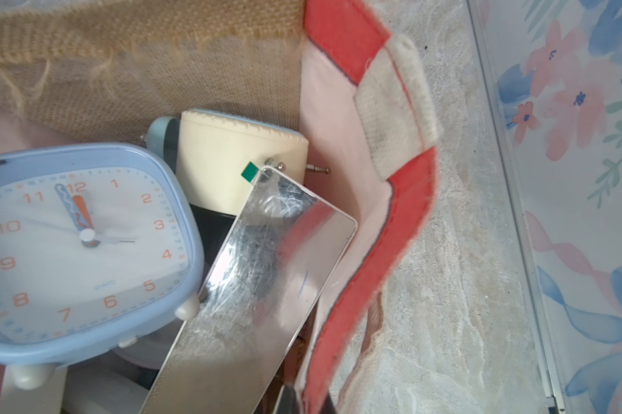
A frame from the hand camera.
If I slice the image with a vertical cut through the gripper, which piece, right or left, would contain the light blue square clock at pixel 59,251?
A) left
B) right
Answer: A
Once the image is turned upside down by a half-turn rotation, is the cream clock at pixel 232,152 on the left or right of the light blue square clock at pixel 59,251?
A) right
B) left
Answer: B
